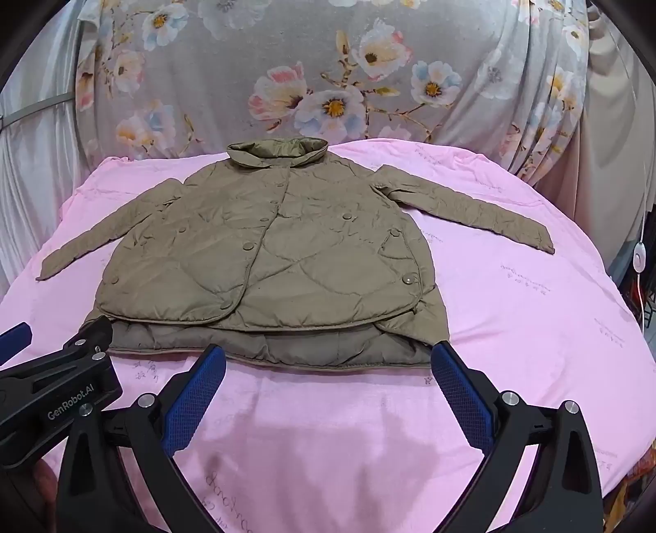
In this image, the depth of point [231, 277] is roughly 24 cm.
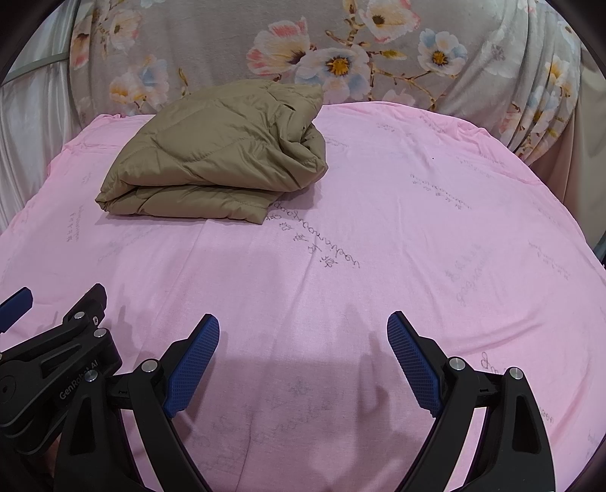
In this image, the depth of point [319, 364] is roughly 12 cm.
